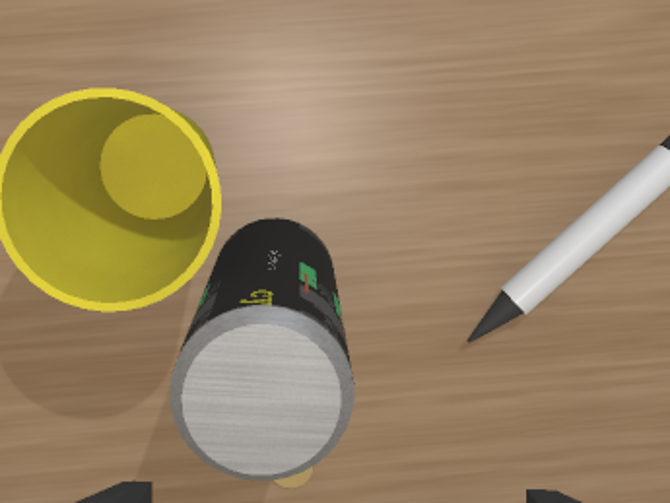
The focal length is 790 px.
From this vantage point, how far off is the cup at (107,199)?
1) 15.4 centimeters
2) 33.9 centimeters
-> 2
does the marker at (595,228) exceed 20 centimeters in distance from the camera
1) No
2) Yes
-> 2
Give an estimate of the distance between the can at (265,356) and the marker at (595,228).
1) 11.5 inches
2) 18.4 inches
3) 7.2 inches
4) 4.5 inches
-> 3
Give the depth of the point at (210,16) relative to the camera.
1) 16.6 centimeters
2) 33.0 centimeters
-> 2
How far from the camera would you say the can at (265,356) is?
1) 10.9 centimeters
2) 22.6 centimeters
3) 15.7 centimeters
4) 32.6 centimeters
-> 2
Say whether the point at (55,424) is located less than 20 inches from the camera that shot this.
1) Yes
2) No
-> 1
